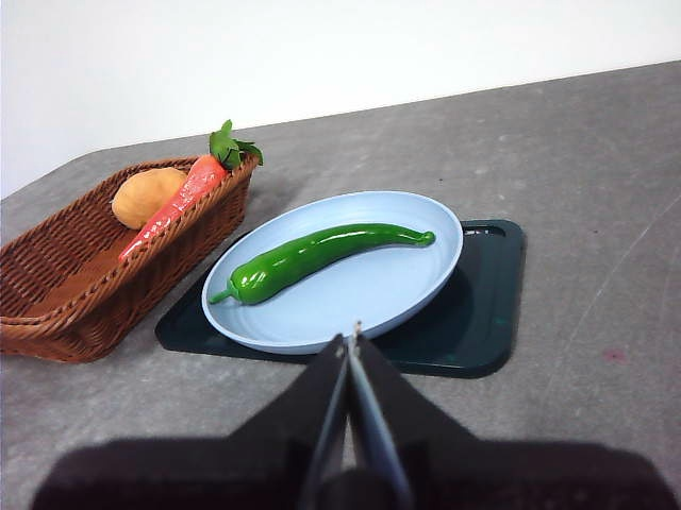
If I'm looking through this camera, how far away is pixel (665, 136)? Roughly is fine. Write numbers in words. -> Four hundred fifty-one millimetres
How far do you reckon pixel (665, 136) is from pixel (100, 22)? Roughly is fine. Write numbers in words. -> Eight hundred forty-three millimetres
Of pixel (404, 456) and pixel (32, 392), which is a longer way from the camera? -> Pixel (32, 392)
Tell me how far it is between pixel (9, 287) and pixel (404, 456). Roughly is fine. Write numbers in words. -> Four hundred ninety-one millimetres
